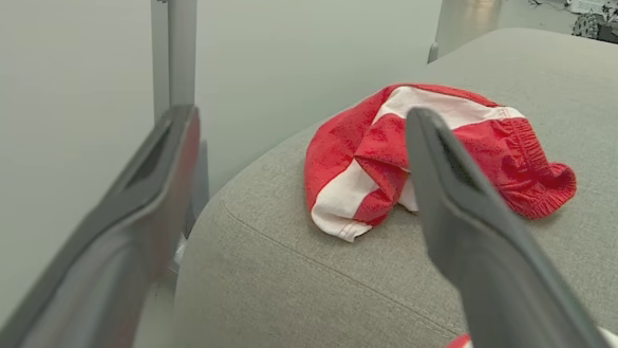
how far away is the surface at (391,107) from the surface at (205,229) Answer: 8.7 in.
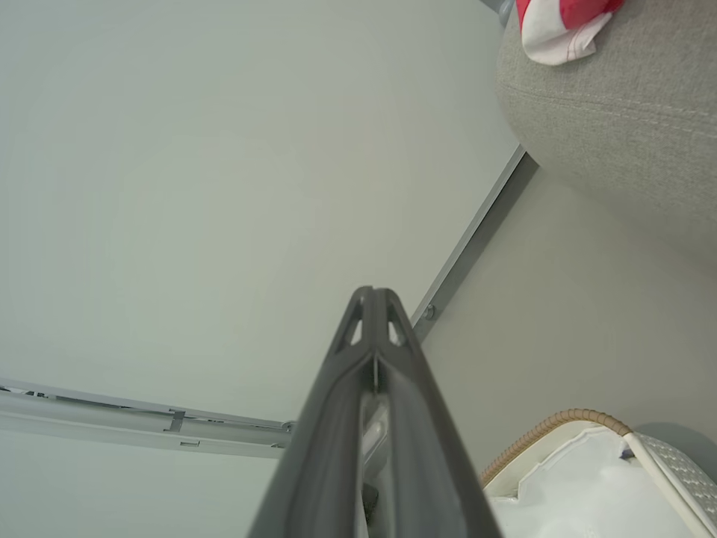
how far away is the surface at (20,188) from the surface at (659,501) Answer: 35.7 in.
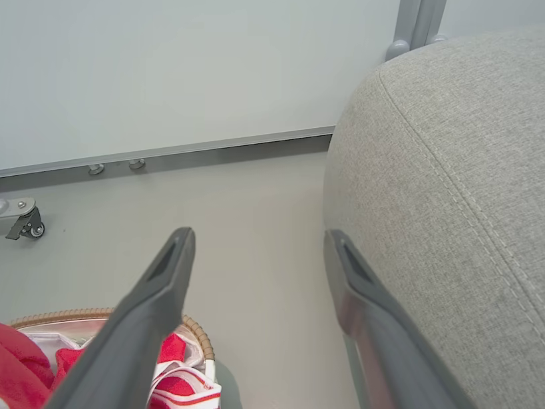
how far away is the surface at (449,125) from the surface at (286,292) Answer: 14.2 in.
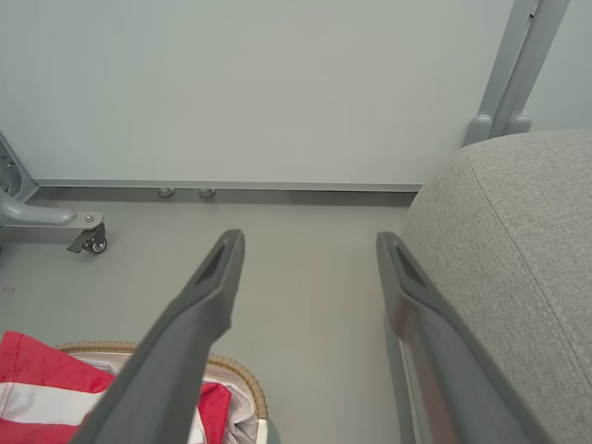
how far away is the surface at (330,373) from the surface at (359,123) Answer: 16.8 in.
